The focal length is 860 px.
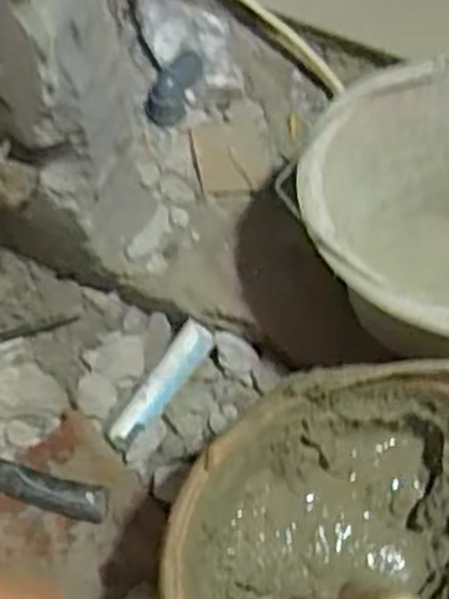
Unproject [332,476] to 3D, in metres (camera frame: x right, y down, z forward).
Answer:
(0.082, 0.135, 0.648)

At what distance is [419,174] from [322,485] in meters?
0.305

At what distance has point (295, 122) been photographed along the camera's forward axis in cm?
86.9

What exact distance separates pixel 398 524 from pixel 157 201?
14.49 inches

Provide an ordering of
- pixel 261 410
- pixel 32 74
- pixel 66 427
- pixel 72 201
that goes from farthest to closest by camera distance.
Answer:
pixel 66 427 > pixel 72 201 > pixel 261 410 > pixel 32 74

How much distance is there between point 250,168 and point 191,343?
17.8 cm

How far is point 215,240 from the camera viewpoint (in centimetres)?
80.5

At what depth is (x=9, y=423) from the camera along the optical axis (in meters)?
0.808

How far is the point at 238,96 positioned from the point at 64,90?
0.994 feet

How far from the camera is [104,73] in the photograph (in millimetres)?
629

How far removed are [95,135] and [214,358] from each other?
0.820 feet

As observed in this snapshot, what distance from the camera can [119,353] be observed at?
32.14 inches

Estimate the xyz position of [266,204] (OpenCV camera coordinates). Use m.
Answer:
(0.039, -0.088, 0.804)

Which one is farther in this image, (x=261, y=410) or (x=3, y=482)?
(x=3, y=482)

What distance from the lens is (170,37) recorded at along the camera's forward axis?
0.873 meters

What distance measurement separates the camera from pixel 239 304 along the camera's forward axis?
0.786 meters

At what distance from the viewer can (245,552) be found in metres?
0.624

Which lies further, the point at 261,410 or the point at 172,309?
the point at 172,309

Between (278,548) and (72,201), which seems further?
(72,201)

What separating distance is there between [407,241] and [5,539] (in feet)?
1.510

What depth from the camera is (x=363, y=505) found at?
2.109 feet

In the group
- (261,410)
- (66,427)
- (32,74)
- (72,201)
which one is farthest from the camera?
(66,427)

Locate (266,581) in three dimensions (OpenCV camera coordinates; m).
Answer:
(0.031, 0.205, 0.617)
